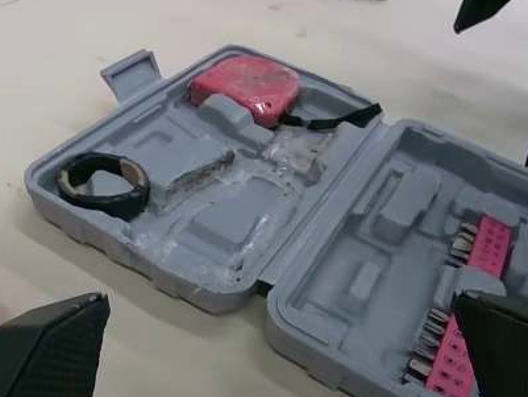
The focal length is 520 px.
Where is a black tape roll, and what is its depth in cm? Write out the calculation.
Pixel: (125, 206)
Edges: (61, 169), (148, 195)
Apparent size = √((148 − 61)² + (195 − 169)²) = 91 px
True size ≈ 4.4 cm
Distance from the camera = focal length × true size / apparent size = 520 × 4.4 / 91 = 25.1 cm
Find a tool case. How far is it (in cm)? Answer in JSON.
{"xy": [339, 222], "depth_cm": 25.0}
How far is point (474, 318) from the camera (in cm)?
9.4
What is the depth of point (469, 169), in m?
0.318
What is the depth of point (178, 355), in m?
0.212
